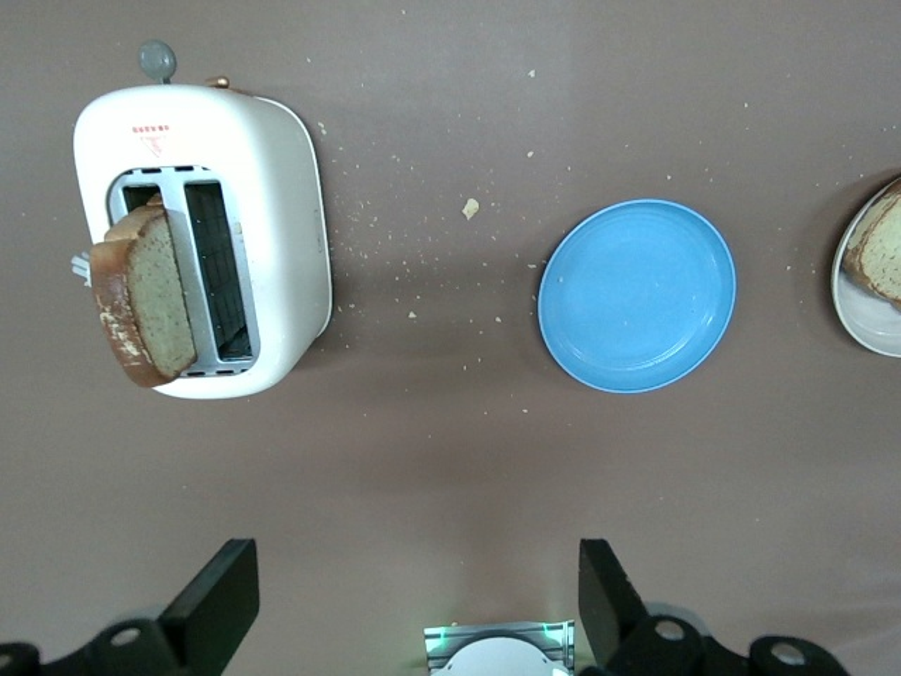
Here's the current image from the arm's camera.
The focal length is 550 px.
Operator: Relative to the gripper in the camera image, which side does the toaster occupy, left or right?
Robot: left
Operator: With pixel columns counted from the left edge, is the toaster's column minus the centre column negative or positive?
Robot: negative
